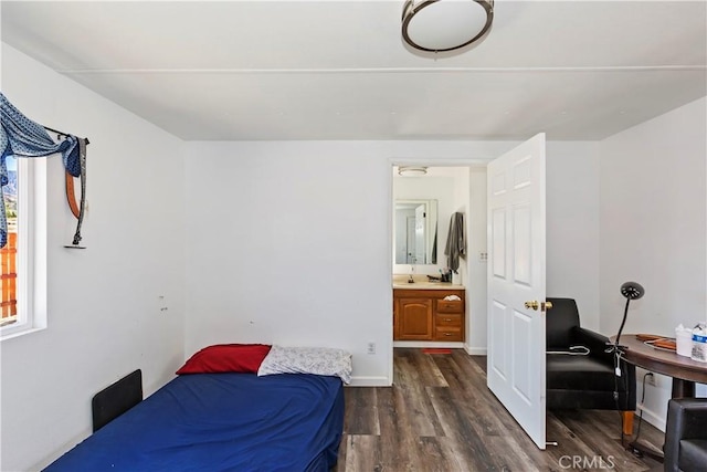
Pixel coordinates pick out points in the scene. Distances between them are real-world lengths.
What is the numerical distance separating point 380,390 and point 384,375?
0.15m

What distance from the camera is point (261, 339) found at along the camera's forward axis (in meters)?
3.24

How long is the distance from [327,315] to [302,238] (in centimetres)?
84

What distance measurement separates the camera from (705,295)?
7.11ft

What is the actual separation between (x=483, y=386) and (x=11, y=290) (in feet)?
12.1

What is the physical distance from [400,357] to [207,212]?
2.85m

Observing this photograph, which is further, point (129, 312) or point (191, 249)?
point (191, 249)

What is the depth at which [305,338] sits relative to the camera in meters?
3.23

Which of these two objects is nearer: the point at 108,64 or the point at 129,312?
the point at 108,64

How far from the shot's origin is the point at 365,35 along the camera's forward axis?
1.53 meters

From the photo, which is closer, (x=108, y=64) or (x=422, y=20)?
(x=422, y=20)

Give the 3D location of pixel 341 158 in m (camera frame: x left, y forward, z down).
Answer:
(0.12, 3.24, -0.80)

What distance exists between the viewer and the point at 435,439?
232cm

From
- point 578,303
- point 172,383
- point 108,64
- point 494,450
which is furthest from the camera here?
point 578,303

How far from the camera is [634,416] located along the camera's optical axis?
2596 mm

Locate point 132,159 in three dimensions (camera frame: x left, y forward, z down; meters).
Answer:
(1.77, 2.51, -0.61)

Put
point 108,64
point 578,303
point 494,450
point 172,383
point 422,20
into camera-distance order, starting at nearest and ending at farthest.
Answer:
point 422,20 < point 108,64 < point 494,450 < point 172,383 < point 578,303

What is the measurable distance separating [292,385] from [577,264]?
9.80ft

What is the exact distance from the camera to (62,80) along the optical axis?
1918 mm

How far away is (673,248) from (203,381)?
385 cm

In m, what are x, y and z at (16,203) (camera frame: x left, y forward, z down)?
(1.86, 1.74, -0.18)

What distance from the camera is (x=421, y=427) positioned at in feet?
8.14

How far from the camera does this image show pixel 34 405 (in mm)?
1729
